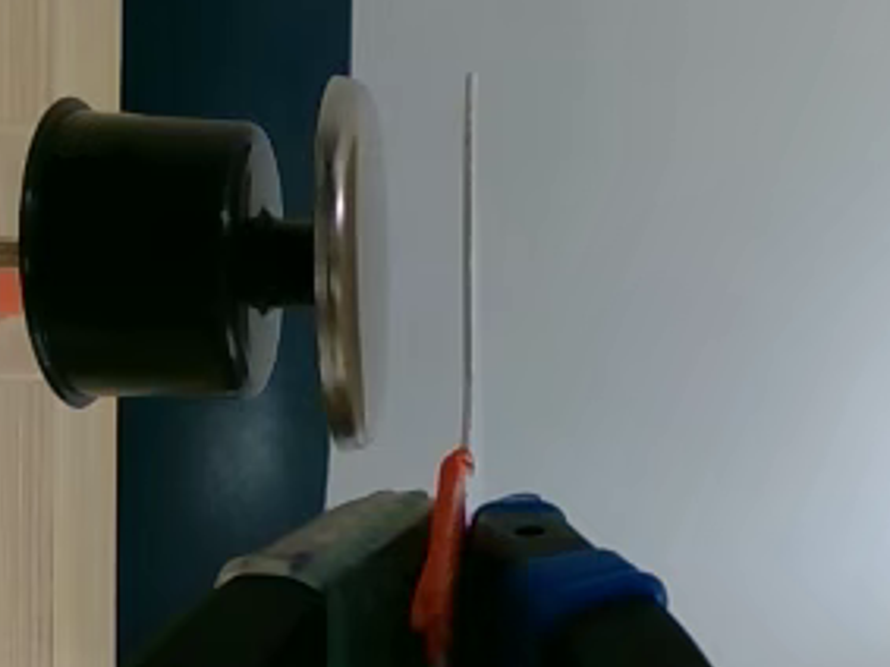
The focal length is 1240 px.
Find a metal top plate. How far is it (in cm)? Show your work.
Location: (341, 265)
Opposite edges: (349, 77), (349, 445)
Size in pixels = 445 - 77 = 368 px
Actual size ≈ 4.5 cm
Distance = focal length * actual size / size in pixels = 1240 * 4.5 / 368 = 15.2 cm
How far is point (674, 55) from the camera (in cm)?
108.2
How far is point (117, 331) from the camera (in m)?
0.15
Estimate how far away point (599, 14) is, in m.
1.05
